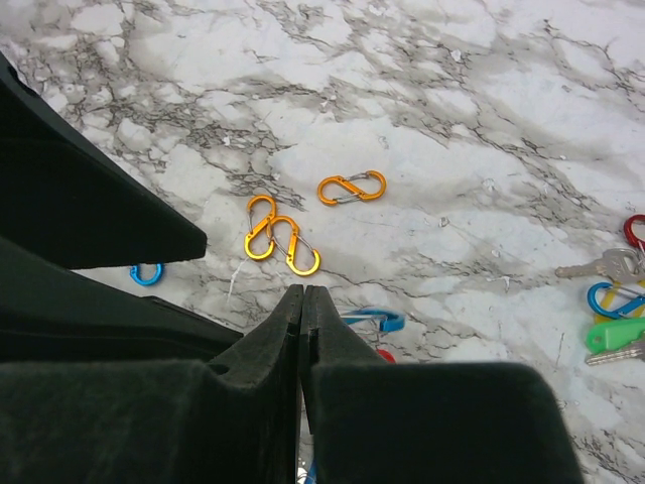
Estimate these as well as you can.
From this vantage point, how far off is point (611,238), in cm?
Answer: 27.2 cm, roughly.
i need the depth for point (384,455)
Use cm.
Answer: Estimated at 3.0 cm.
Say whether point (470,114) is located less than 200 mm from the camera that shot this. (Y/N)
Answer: N
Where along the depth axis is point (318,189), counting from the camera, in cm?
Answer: Close to 30.0 cm.
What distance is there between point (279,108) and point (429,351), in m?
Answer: Somewhere around 0.224 m.
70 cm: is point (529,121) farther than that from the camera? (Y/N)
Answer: N
